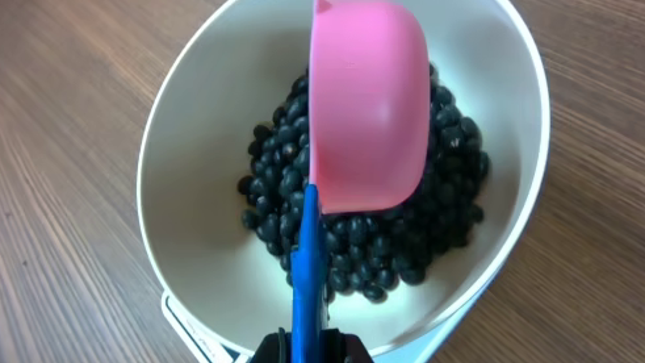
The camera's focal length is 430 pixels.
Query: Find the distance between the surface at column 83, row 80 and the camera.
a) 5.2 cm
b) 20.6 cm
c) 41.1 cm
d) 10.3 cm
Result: c
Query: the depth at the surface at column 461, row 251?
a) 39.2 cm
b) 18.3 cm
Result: b
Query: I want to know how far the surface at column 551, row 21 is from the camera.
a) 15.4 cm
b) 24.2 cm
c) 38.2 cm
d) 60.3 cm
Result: b
